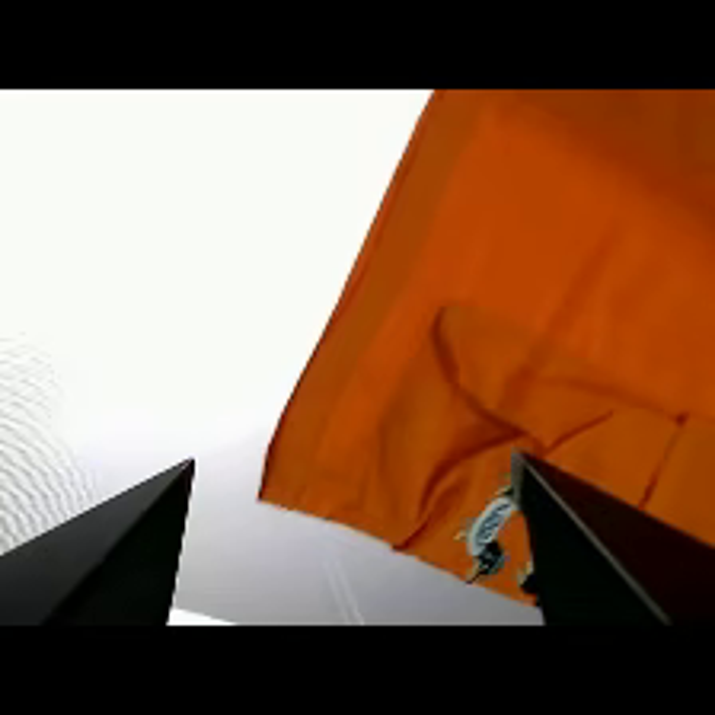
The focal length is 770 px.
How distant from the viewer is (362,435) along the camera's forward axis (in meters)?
0.287

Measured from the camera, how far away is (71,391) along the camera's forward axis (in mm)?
260

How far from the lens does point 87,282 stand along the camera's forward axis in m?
0.253

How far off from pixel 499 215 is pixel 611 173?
4.7 cm

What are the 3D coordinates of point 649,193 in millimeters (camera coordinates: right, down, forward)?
(121, -68, 293)

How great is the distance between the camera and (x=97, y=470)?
0.269m

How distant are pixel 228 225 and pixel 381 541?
13.7 cm

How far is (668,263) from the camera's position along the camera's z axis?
30.2cm

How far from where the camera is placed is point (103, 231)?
25.0cm

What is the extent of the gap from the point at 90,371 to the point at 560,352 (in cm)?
17.5

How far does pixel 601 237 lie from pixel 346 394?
4.53 inches

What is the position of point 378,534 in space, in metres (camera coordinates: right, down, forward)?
(0.018, 0.064, 0.299)

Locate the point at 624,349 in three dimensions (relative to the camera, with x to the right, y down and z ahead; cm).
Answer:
(11.5, -0.8, 30.4)

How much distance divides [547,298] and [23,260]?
187 millimetres

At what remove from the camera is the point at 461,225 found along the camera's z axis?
10.98 inches

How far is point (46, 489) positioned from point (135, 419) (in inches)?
1.56

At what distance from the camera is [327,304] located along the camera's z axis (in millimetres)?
273

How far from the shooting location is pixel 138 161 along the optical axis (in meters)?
0.248
